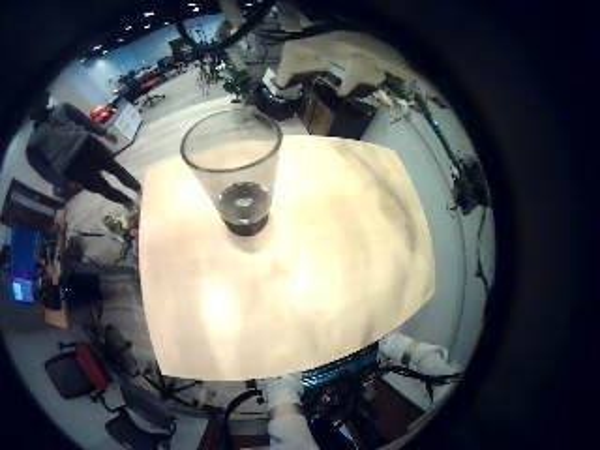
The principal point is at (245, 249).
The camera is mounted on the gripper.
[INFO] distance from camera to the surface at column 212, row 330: 33.7cm
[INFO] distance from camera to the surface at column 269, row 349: 31.8cm
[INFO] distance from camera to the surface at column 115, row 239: 90.6cm
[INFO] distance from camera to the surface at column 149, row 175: 43.2cm
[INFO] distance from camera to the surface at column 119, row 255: 109.1cm
